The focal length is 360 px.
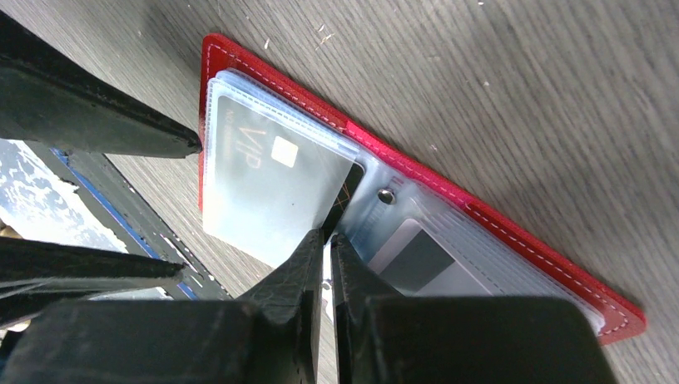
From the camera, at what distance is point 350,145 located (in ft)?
0.369

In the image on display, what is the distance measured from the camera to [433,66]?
91mm

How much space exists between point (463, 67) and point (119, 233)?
1.010ft

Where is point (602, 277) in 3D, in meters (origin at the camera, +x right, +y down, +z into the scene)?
(0.073, 0.024, 0.100)

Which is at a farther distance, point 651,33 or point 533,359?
point 651,33

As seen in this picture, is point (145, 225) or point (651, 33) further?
point (145, 225)

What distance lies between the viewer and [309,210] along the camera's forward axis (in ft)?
0.446

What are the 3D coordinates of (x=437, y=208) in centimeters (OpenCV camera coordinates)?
(2.9, 0.5, 10.6)

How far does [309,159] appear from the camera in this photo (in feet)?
0.394

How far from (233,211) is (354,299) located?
93 mm

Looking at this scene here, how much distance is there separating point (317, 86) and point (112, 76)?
120 mm

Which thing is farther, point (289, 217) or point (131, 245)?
point (131, 245)

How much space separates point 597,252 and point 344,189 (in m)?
0.074

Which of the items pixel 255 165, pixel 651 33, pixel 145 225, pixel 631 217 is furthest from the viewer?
pixel 145 225

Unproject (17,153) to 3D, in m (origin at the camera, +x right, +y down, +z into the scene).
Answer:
(-0.293, -0.035, 0.319)

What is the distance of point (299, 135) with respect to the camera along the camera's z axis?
0.380 ft

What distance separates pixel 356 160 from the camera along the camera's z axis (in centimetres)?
11.4

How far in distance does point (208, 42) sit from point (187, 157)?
72 millimetres

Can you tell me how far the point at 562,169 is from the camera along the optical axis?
89mm

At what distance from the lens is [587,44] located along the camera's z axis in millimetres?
72

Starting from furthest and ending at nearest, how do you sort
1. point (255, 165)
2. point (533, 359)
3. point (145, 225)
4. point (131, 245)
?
point (131, 245) → point (145, 225) → point (255, 165) → point (533, 359)

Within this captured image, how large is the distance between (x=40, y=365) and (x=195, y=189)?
17.3 cm

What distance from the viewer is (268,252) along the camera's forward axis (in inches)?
6.52
